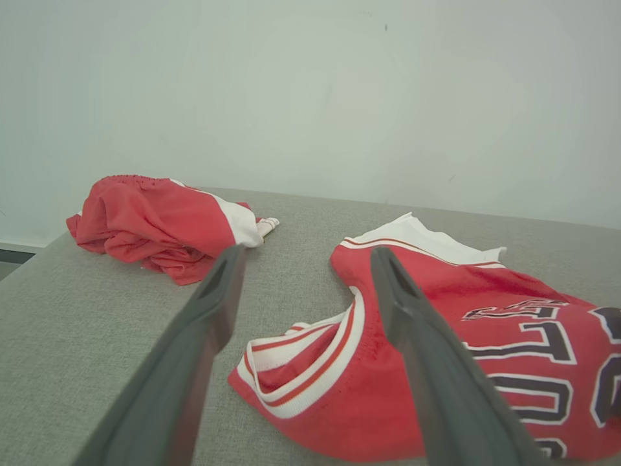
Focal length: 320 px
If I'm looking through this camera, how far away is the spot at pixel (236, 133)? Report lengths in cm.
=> 61.0 centimeters.
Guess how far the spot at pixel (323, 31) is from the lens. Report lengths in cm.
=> 53.5 centimeters.
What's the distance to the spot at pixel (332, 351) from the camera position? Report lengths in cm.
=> 18.5 centimeters.
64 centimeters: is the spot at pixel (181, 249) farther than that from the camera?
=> No.
